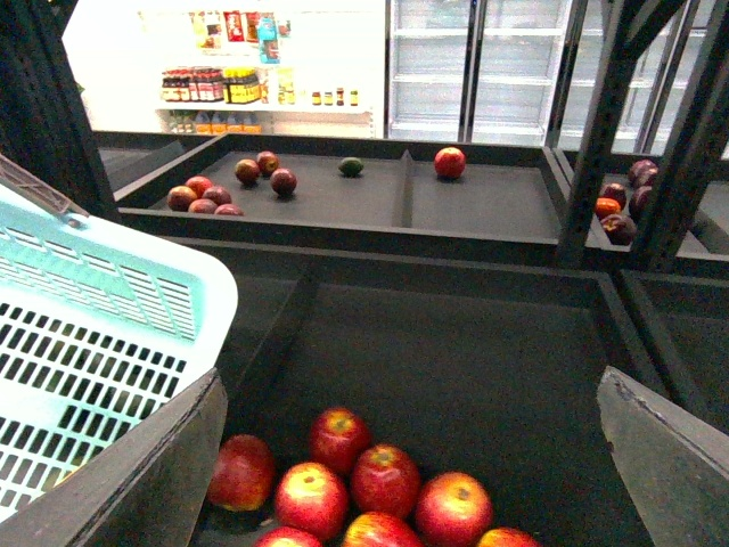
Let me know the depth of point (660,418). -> Around 80 millimeters.
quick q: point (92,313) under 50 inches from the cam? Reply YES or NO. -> YES.
